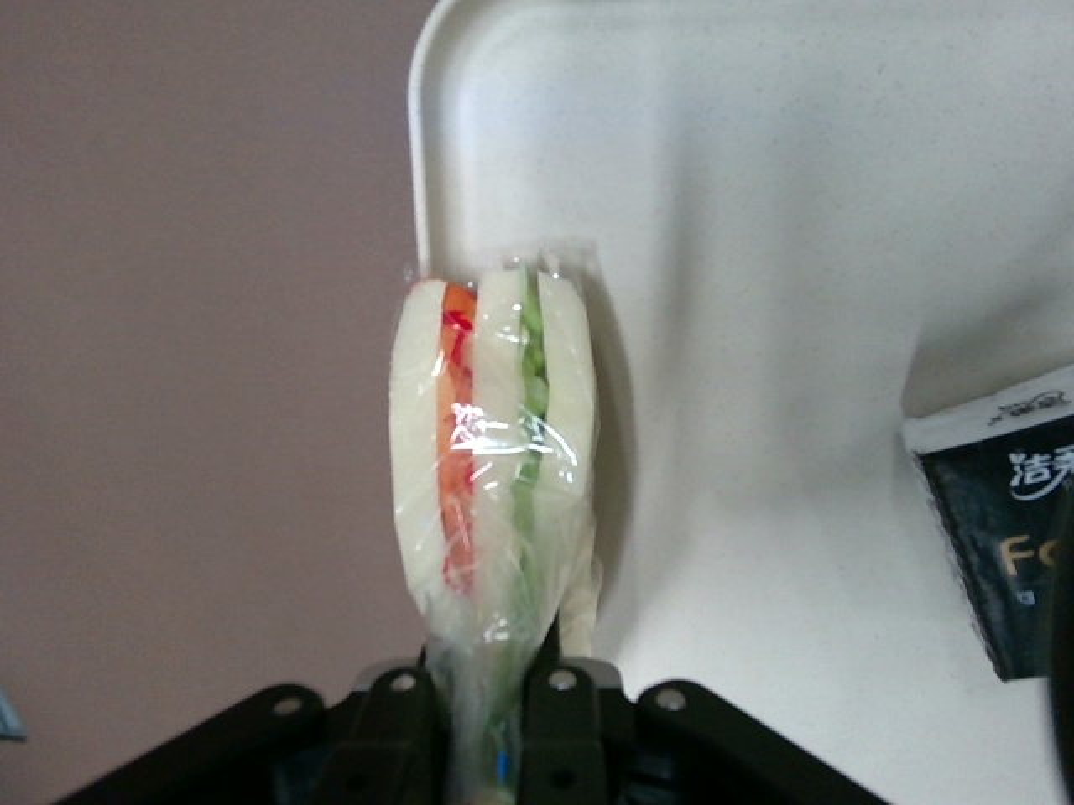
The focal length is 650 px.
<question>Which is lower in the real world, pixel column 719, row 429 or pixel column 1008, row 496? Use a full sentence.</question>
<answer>The one that's lower is pixel column 719, row 429.</answer>
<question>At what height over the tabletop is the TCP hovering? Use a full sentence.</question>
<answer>The tool tip's height over the tabletop is 5.9 centimetres.</answer>
